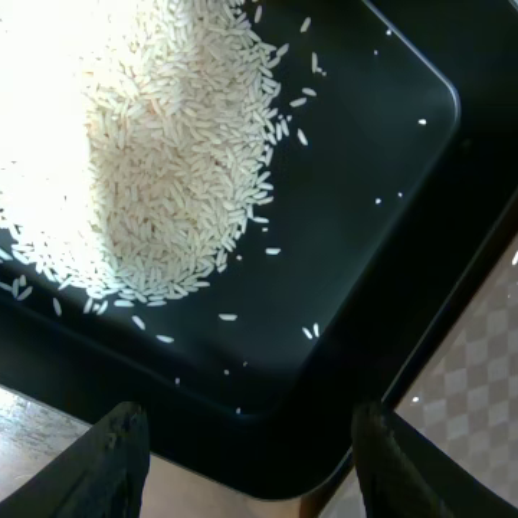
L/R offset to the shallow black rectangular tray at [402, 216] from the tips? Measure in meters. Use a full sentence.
Compared with the fingertips, the shallow black rectangular tray at [402, 216] sits off to the side by 0.068 meters to the right.

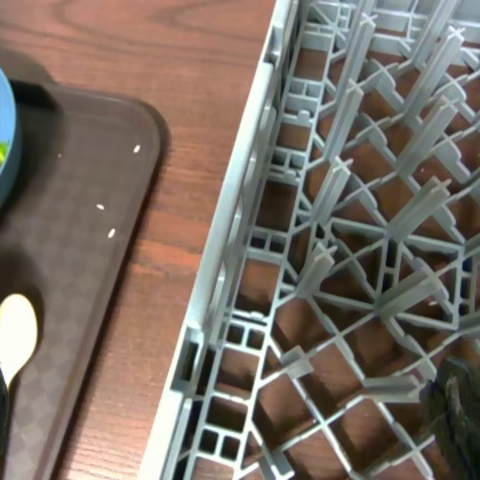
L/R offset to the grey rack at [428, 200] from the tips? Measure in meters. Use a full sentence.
Compared with the fingertips, the grey rack at [428, 200] sits off to the side by 0.118 meters to the right.

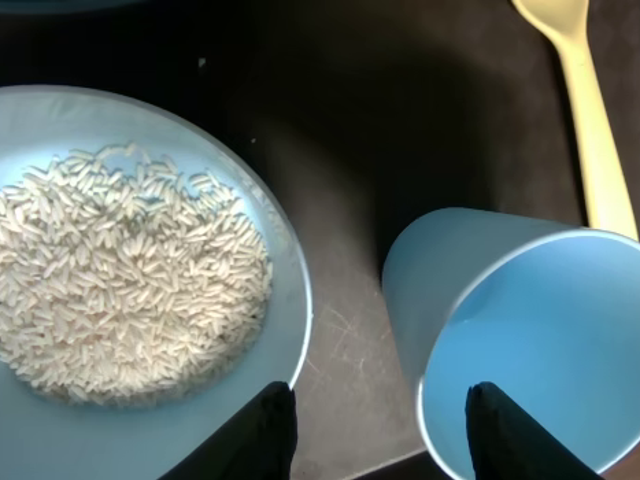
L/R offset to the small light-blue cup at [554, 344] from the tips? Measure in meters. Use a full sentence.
Compared with the fingertips, the small light-blue cup at [554, 344] sits off to the side by 0.064 meters to the right.

